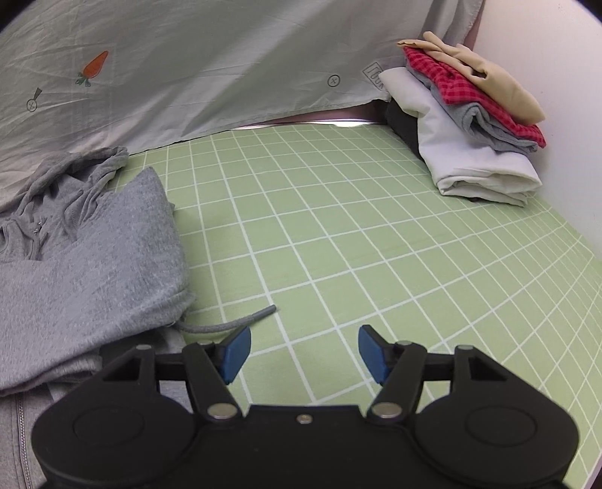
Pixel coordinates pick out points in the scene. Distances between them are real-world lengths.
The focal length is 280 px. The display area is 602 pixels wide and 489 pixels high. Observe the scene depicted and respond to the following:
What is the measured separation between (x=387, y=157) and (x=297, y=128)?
0.577ft

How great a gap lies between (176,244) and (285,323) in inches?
4.04

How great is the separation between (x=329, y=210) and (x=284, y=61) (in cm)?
31.2

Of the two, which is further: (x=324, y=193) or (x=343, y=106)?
(x=343, y=106)

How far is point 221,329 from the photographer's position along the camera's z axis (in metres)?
0.189

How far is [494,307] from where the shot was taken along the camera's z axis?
23.2cm

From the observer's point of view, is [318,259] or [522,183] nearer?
[318,259]

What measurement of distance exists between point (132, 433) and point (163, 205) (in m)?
0.199

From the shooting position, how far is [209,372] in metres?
0.072

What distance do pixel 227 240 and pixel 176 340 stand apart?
11.7cm

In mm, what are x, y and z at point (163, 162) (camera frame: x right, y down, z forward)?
(-217, -149, 361)

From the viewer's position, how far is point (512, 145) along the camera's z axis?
0.347 metres

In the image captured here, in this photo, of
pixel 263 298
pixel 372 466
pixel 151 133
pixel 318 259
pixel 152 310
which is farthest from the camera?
pixel 151 133

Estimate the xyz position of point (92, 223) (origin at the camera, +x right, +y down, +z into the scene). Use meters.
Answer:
(-0.238, -0.042, 0.240)

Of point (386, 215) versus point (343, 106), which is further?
point (343, 106)

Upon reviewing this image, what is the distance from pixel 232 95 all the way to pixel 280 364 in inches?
17.31

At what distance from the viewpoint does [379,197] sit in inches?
13.33

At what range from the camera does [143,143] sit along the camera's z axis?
391 millimetres

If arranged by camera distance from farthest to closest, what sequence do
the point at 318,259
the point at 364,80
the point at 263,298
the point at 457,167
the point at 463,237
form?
the point at 364,80 → the point at 457,167 → the point at 463,237 → the point at 318,259 → the point at 263,298

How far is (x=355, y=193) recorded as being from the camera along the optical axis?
339 millimetres

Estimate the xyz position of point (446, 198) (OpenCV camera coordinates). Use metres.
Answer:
(0.198, -0.092, 0.363)

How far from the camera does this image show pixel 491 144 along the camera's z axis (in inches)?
13.60

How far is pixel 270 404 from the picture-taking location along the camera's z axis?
0.161m
